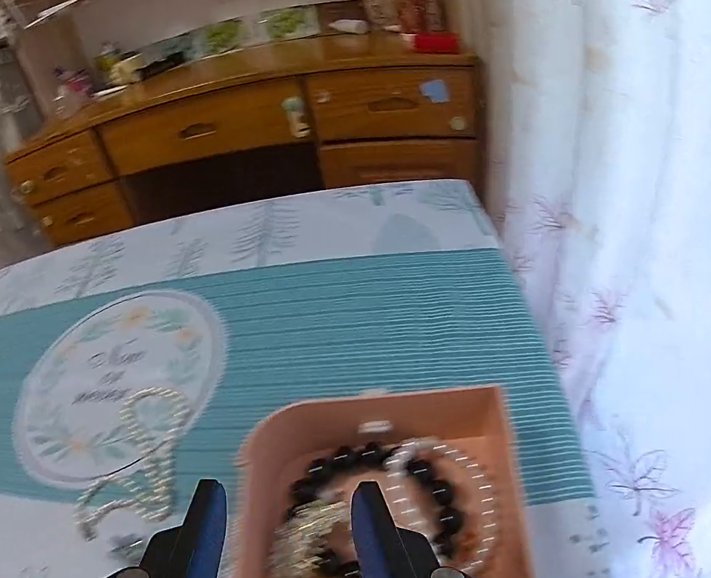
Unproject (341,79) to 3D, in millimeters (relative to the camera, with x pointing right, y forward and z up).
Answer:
(-13, 833, 427)

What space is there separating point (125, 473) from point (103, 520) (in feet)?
0.115

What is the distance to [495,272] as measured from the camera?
1.157ft

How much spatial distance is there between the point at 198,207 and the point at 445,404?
963mm

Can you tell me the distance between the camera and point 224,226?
457 mm

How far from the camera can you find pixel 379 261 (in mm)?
376

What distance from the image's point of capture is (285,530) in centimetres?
18.6

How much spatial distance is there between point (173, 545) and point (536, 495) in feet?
0.650

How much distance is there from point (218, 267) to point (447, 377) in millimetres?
233

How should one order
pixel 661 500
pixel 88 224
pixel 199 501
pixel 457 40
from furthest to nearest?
pixel 88 224
pixel 457 40
pixel 661 500
pixel 199 501

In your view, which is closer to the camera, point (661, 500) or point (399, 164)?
point (661, 500)

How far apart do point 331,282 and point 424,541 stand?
28.5 cm

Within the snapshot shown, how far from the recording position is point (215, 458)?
242 millimetres

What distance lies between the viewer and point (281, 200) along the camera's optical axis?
48.2 centimetres

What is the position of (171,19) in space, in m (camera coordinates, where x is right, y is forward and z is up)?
(-0.542, 1.194, 0.934)

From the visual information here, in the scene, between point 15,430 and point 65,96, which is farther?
point 65,96

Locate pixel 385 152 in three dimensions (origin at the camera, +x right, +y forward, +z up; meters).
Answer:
(0.070, 0.929, 0.294)

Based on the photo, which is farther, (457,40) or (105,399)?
(457,40)

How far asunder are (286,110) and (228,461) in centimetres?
80.0

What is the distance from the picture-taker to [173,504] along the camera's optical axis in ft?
0.718

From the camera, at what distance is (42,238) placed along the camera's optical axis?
3.743ft

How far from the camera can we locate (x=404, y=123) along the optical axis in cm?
88.5

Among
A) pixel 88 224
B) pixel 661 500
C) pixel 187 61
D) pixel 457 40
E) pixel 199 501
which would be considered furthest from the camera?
pixel 187 61
